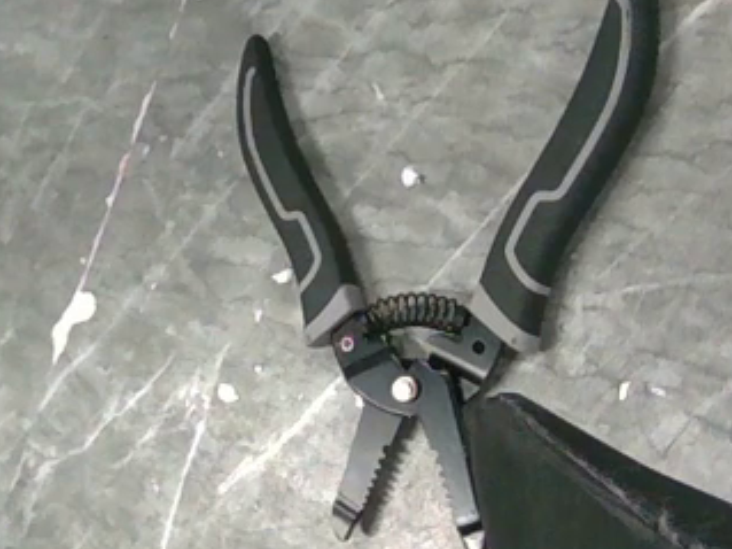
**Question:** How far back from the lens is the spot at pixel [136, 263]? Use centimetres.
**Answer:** 35.9 centimetres.

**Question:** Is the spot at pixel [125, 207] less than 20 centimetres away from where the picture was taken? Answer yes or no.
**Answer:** No.

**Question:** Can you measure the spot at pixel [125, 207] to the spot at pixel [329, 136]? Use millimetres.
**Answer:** 93 millimetres.

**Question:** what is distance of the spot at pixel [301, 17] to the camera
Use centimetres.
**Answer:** 32.7 centimetres.

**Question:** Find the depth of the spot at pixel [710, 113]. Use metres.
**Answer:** 0.257 metres.

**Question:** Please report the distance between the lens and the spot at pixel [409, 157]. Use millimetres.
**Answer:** 301 millimetres.

